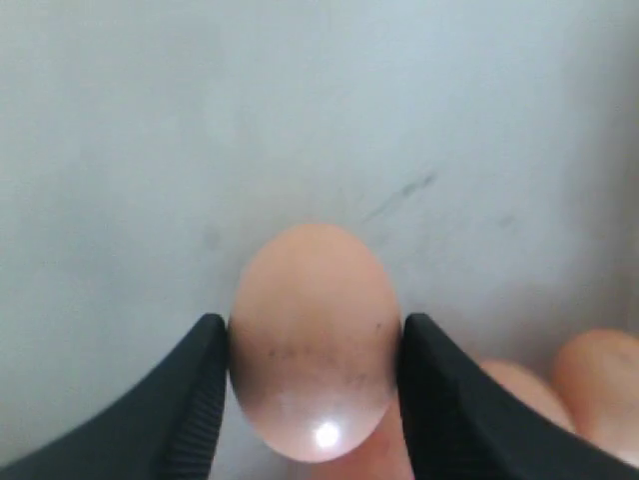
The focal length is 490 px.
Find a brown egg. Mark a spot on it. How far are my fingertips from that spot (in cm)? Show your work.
Where the fingertips would meet: at (315, 351), depth ~ 12.0 cm
Brown egg: at (316, 325), depth ~ 10.1 cm
Ahead = object depth - fingertip depth = 10.1 - 12.0 = -1.9 cm
Right of the fingertips ~ 0.0 cm
Down from the fingertips ~ -1.1 cm
Straight-line distance = sqrt(ahead**2 + right**2 + down**2) = sqrt((-1.9)**2 + 0.0**2 + (-1.1)**2) = 2.2 cm
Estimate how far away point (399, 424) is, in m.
0.15
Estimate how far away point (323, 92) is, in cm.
13.8
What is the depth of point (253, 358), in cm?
10.5
